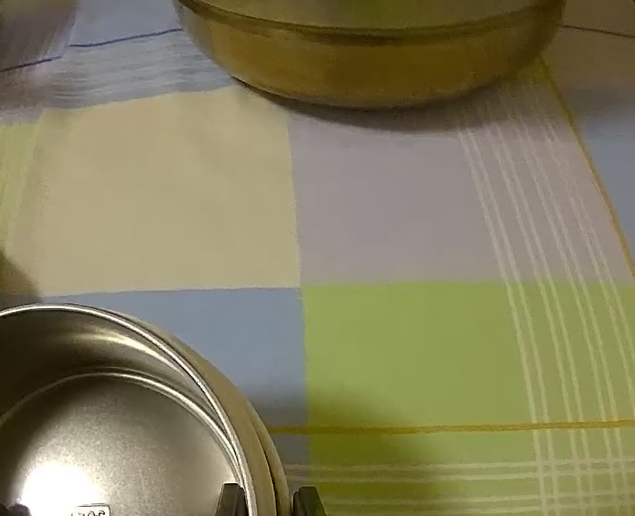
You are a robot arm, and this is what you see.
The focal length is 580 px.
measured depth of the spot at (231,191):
12.2 in
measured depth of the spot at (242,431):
4.7 in
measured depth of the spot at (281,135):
13.0 in
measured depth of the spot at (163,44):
15.3 in
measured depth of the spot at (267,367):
10.1 in
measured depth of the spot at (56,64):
15.5 in
